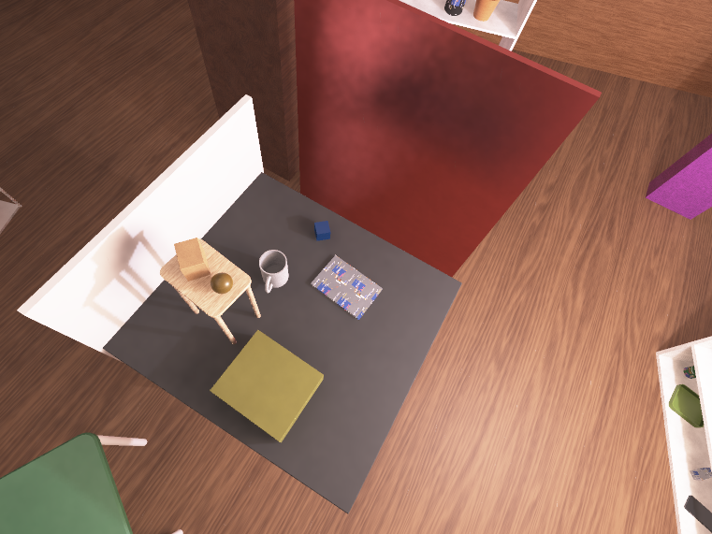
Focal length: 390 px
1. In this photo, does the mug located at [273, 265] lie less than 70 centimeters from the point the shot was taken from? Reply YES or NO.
NO.
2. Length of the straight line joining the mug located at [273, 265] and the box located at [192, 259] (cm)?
Approximately 39 centimeters.
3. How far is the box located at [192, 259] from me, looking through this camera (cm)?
Approximately 84 centimeters.
